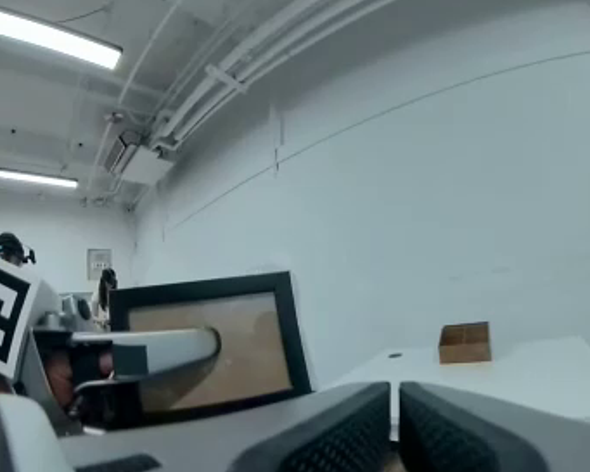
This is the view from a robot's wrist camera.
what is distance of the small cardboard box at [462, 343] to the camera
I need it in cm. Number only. 80.2
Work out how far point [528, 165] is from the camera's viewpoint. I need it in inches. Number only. 35.8
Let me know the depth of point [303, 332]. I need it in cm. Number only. 186.6
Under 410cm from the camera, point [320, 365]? Yes
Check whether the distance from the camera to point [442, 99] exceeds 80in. No
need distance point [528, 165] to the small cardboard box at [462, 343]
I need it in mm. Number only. 933
